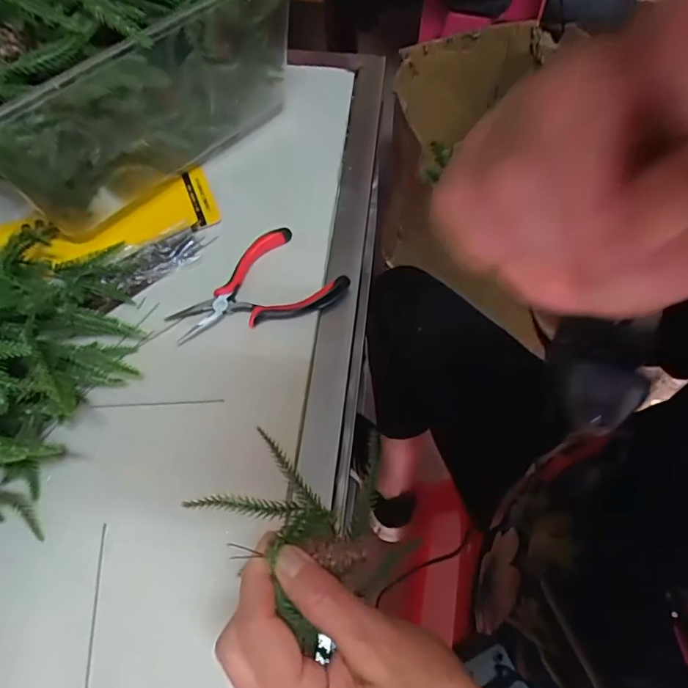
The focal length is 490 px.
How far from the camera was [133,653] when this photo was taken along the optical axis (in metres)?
0.30

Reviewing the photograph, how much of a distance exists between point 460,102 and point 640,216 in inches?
48.20

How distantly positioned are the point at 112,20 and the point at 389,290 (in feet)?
1.46

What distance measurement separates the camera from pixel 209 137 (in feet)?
1.50

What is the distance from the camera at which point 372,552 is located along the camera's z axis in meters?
0.88

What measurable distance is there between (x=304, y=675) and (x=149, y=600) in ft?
0.52

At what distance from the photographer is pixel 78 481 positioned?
13.53 inches

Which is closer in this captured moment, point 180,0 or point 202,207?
point 180,0

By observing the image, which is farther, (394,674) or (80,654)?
(80,654)

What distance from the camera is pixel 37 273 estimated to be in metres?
0.40

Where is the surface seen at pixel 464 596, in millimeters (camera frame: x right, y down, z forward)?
(102, 214, 415)

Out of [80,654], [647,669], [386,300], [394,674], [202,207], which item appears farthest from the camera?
[386,300]

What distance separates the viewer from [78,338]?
387 mm

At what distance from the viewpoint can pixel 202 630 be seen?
0.31 meters

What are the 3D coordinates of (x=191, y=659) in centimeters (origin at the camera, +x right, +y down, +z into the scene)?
(-9.4, 19.5, 30.1)

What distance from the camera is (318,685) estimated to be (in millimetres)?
202

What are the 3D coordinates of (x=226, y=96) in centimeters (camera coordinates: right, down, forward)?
(-10.6, -22.4, 44.2)

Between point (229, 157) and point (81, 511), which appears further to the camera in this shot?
point (229, 157)

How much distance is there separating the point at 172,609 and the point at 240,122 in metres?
0.41

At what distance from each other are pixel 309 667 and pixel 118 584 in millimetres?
172

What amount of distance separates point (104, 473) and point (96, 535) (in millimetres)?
41

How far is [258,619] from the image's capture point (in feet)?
0.69

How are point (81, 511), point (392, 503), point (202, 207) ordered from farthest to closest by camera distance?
point (392, 503)
point (202, 207)
point (81, 511)
